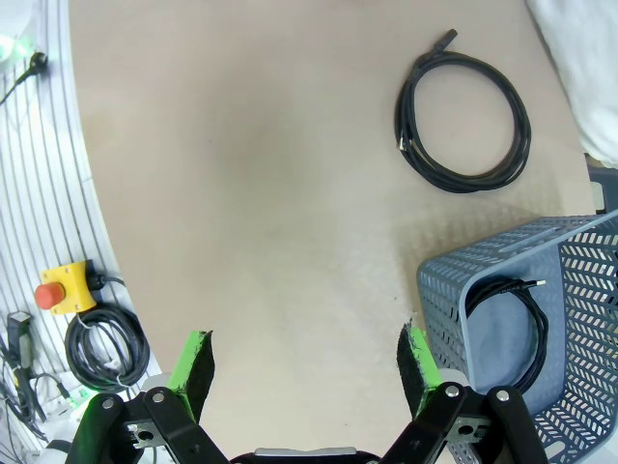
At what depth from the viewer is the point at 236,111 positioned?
33.7cm

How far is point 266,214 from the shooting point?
0.348 m

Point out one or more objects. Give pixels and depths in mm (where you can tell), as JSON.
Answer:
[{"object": "table", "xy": [242, 193], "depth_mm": 345}, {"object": "loose cable", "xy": [463, 120]}]

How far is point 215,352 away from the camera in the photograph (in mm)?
360

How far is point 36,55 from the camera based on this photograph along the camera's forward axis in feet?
1.339

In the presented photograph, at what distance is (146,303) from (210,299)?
0.076 metres

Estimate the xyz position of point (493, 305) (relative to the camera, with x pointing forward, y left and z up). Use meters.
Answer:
(0.366, -0.218, -0.078)

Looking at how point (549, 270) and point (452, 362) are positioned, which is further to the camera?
point (549, 270)

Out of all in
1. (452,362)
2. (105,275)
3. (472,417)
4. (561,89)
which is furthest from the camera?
(105,275)

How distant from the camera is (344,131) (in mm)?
344

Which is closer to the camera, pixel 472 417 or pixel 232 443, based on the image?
pixel 472 417

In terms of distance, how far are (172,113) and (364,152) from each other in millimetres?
206

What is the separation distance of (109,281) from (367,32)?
50.1 centimetres

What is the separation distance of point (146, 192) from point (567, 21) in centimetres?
55.8

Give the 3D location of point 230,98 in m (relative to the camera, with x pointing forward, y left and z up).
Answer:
(0.335, 0.081, 0.146)

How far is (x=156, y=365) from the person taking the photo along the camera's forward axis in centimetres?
48.9

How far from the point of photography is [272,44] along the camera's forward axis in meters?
0.331

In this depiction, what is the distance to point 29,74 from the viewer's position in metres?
0.422
